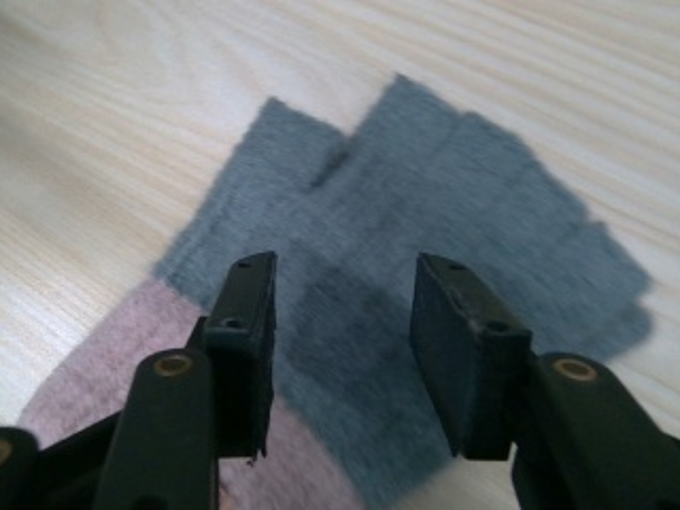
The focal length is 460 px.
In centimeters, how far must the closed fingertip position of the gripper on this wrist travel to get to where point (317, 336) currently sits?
3.3

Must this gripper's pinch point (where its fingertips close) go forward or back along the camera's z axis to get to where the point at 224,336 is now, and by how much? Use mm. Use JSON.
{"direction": "back", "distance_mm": 41}

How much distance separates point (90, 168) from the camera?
16.2 cm

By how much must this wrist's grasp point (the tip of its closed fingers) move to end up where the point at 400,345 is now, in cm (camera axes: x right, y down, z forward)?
(1.8, 1.9, 1.9)

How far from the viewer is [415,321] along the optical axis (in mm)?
111

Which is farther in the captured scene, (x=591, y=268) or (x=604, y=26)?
(x=604, y=26)

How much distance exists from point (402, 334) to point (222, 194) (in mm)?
77

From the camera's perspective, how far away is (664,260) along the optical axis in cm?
14.9

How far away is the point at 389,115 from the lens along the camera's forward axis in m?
0.161

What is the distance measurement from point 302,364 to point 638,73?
147 millimetres

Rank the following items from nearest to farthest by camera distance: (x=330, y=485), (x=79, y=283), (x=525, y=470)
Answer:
(x=525, y=470) < (x=330, y=485) < (x=79, y=283)

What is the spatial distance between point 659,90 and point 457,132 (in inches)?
2.76

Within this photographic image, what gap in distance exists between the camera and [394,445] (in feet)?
0.441

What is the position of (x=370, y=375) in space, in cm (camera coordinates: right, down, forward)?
(0.9, 3.5, 13.6)

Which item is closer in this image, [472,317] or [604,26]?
[472,317]

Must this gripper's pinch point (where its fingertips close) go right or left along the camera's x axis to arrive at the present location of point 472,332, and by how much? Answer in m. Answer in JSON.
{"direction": "right", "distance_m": 0.022}

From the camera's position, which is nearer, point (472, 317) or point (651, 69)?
point (472, 317)

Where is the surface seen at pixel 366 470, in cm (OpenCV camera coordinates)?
(0.7, 6.1, 13.1)

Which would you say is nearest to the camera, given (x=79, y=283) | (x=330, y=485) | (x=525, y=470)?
(x=525, y=470)

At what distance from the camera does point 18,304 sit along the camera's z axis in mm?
151

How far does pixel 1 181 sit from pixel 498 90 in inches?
7.21

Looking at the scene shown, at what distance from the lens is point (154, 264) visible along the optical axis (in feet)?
0.503

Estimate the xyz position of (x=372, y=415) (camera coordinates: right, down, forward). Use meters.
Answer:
(0.009, 0.047, 0.136)

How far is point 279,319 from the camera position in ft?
0.451

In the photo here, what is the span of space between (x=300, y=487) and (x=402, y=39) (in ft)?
0.497

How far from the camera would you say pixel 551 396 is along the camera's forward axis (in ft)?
0.206

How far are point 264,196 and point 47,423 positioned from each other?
0.103 m
